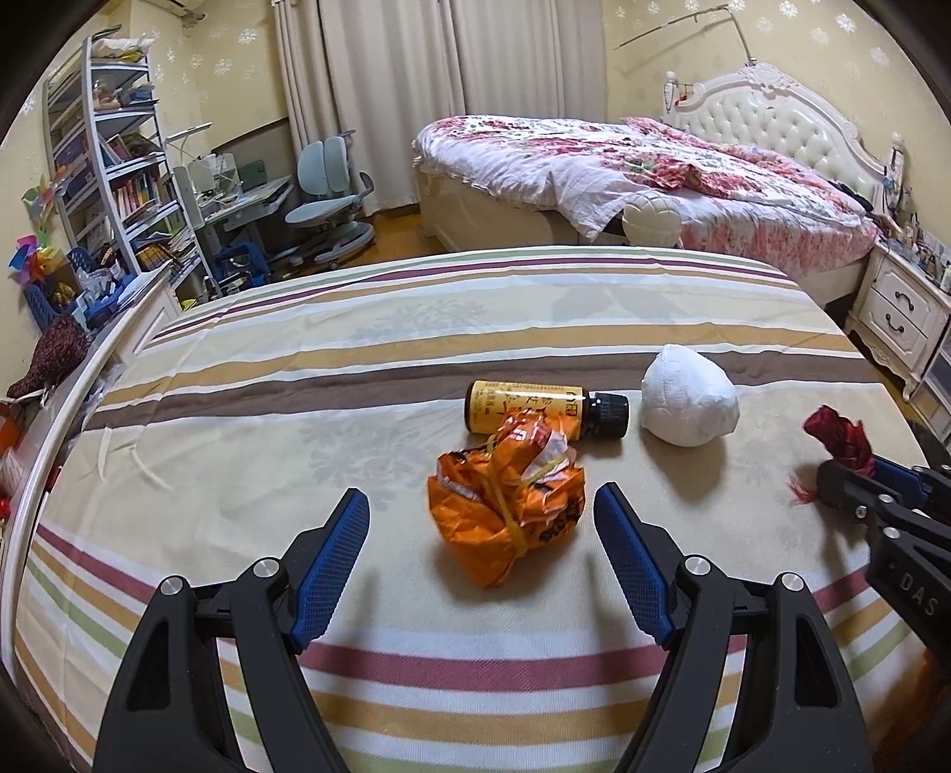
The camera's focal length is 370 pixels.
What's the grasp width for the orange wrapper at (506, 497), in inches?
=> Roughly 2.0 in.
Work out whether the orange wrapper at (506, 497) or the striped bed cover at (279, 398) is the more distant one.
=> The striped bed cover is further.
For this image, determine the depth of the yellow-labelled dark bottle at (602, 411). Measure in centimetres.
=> It's about 14.7 cm away.
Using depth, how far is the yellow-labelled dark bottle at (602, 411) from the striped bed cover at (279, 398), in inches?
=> Approximately 7.3 in.
